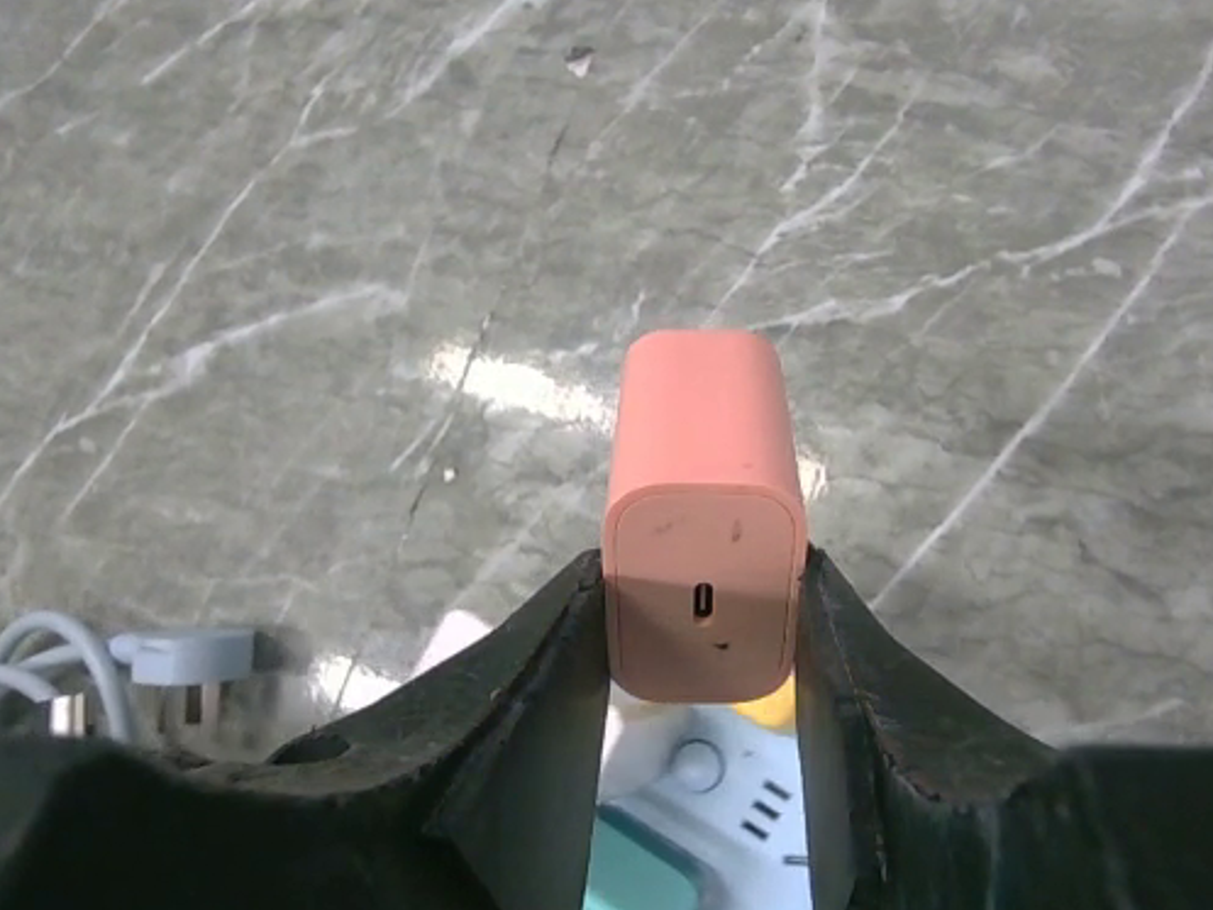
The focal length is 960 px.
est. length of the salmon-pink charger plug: 5.9 centimeters.
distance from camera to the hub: 24.9 centimeters.
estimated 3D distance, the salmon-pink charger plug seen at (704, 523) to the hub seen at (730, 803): 14.7 centimeters.
